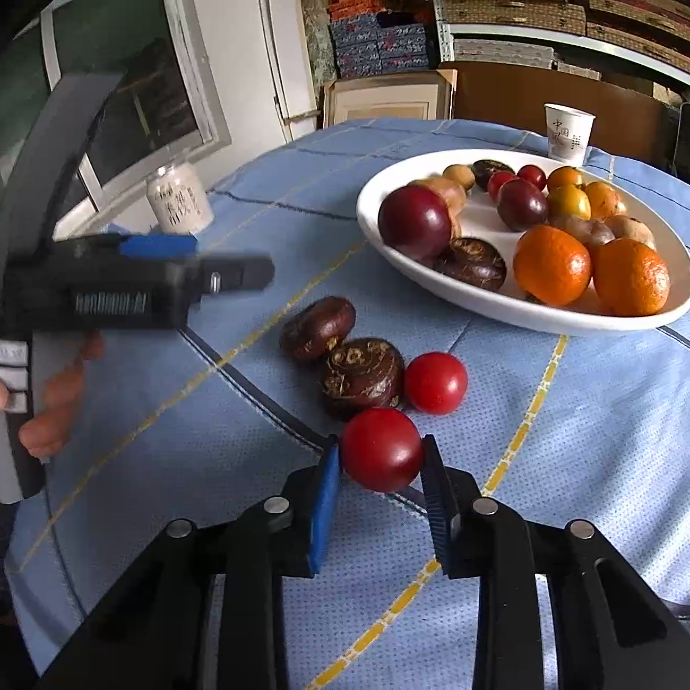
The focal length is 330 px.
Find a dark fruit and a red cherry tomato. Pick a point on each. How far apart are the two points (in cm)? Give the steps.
Dark fruit: at (313, 331), depth ≈ 15.0 cm
Red cherry tomato: at (434, 379), depth ≈ 13.3 cm
Difference across the image ≈ 5.7 cm
Depth difference = 15.0 - 13.3 = 1.7 cm
Total distance = √(difference across the image² + depth difference²) = √(5.7² + 1.7²) = 5.9 cm
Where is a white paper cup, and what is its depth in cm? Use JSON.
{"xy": [570, 125], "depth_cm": 29.2}
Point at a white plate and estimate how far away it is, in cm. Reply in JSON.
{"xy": [505, 305], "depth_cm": 13.1}
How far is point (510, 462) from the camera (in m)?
0.127
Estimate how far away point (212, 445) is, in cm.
14.6
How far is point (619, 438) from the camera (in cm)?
12.3
